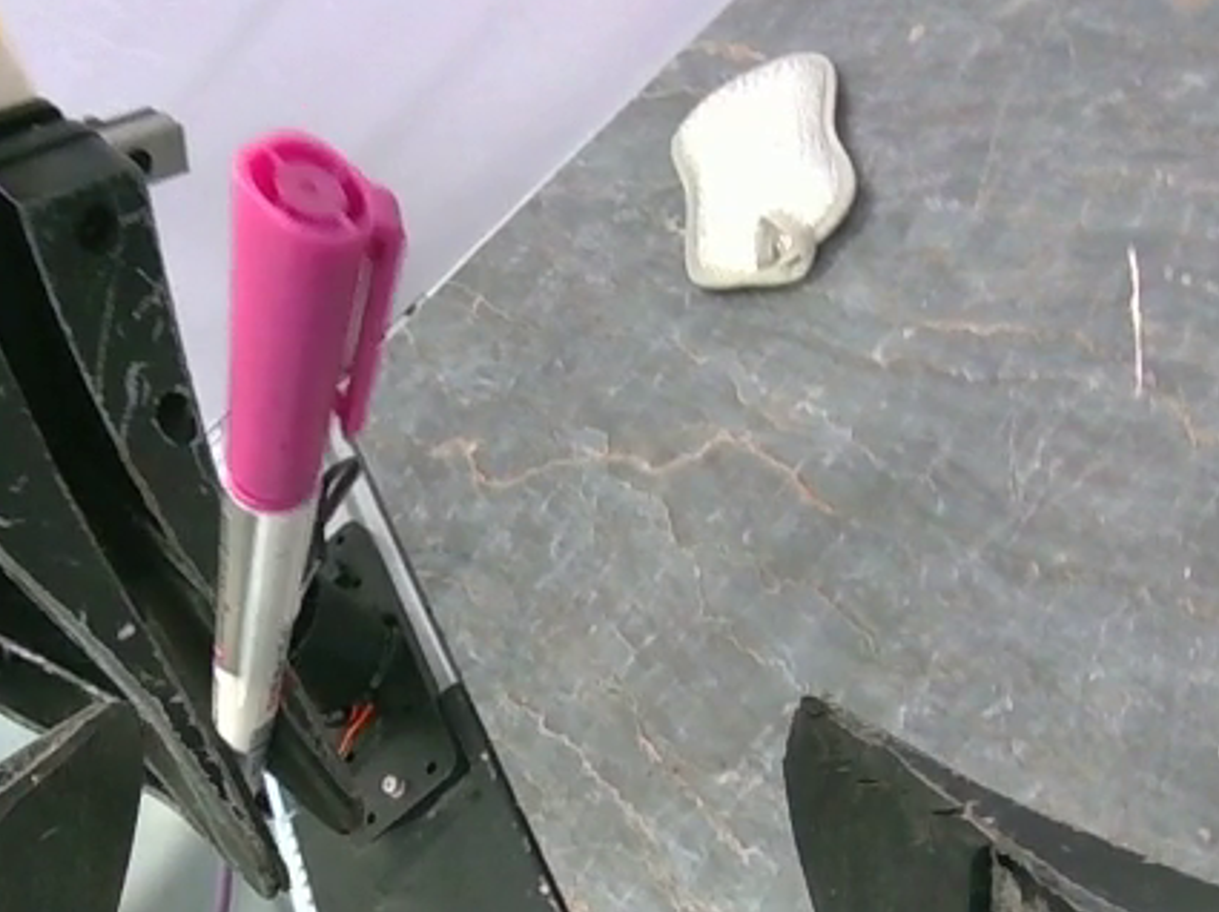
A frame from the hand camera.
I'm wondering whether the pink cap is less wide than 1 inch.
yep
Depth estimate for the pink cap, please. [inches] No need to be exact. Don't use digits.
four inches
